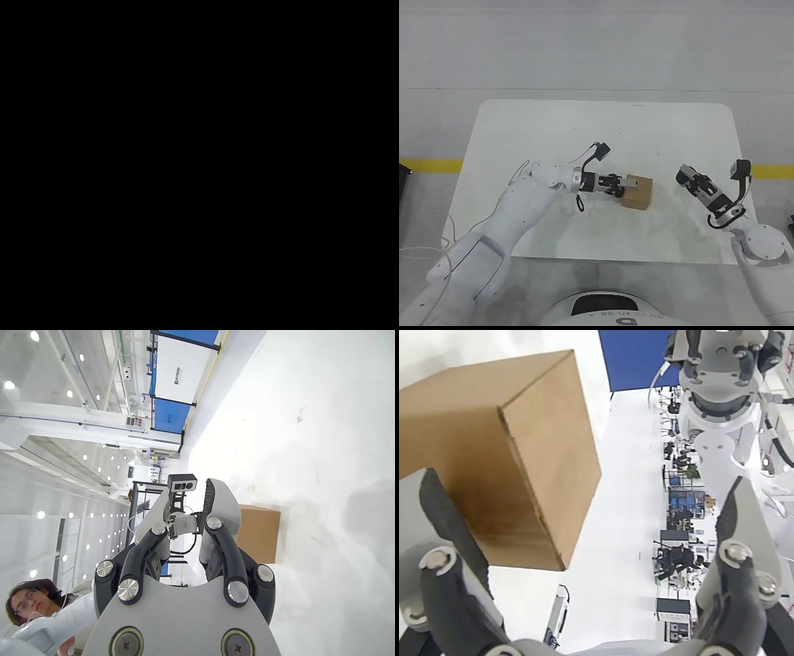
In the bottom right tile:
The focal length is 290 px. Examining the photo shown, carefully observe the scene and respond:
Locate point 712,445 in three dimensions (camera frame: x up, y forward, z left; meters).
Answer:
(0.059, 0.361, -0.148)

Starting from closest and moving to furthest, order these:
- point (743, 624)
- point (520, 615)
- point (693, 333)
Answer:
point (743, 624)
point (693, 333)
point (520, 615)

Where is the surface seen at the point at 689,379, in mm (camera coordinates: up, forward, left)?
(102, 252, -84)

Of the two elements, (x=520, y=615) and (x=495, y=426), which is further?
(x=520, y=615)

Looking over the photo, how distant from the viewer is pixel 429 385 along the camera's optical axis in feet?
0.454

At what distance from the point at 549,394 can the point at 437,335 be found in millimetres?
95

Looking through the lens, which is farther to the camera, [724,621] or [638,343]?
[638,343]

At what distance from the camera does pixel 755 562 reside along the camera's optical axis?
8.8 centimetres

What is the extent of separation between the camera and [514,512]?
4.86 inches

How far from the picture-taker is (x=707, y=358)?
0.224 m

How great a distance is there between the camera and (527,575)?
25.9 cm

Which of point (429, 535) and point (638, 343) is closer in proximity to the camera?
point (429, 535)

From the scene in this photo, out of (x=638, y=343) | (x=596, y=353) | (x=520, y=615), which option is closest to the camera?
(x=520, y=615)

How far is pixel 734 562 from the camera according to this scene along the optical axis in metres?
0.085

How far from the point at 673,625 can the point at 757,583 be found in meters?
6.532

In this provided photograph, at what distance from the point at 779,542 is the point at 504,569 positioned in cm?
47.2

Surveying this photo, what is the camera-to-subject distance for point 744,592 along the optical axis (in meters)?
0.076

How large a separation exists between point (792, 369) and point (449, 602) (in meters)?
8.759

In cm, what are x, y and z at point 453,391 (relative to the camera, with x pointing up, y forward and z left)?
(4.3, 12.2, 6.1)

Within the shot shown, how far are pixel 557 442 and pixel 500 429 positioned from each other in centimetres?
3.8

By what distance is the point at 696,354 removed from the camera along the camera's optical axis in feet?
0.675

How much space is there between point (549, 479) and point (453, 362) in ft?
0.370

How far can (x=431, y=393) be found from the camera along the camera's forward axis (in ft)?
0.407
